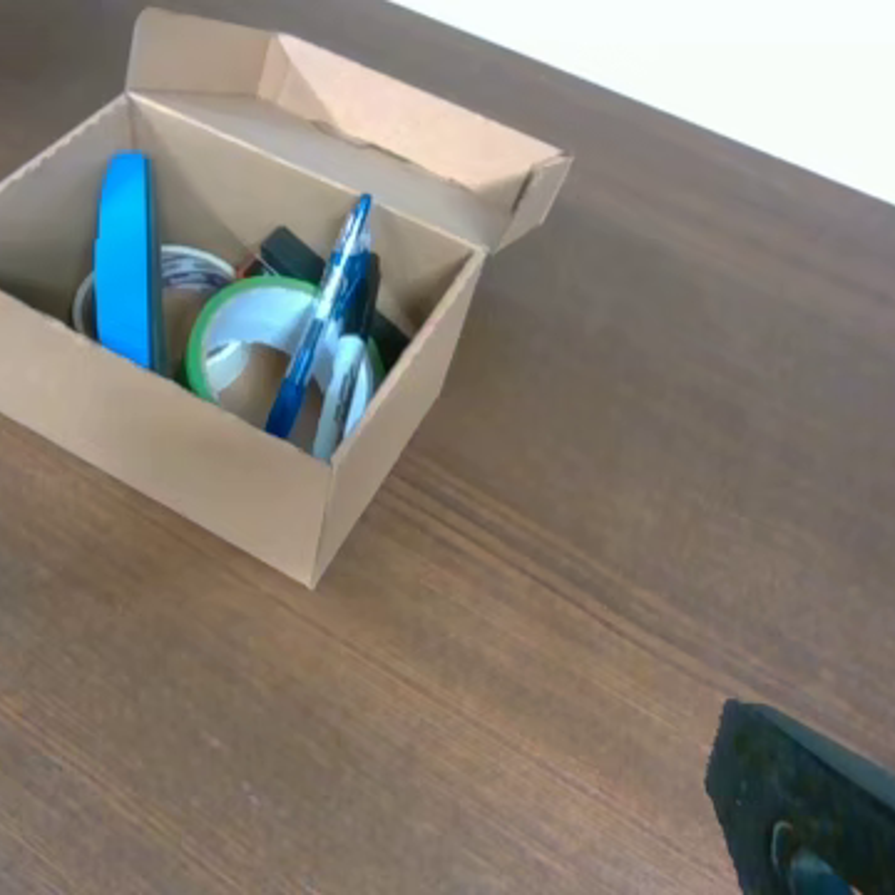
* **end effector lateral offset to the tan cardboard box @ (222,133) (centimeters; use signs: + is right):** -5.4
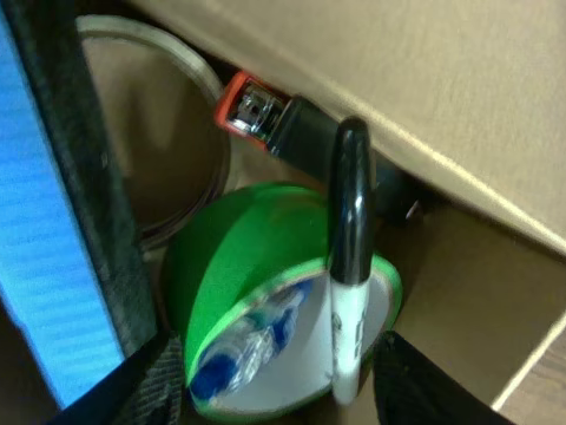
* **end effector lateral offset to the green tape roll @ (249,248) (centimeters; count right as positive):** -1.0
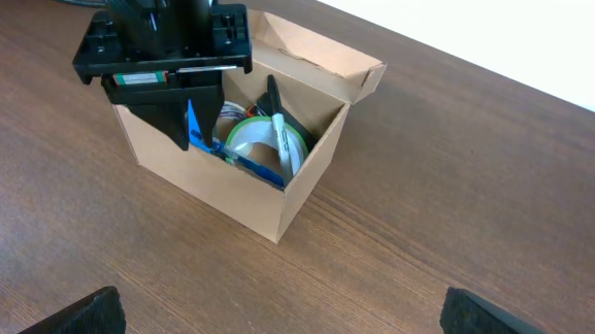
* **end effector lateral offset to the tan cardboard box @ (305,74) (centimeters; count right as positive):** 2.0
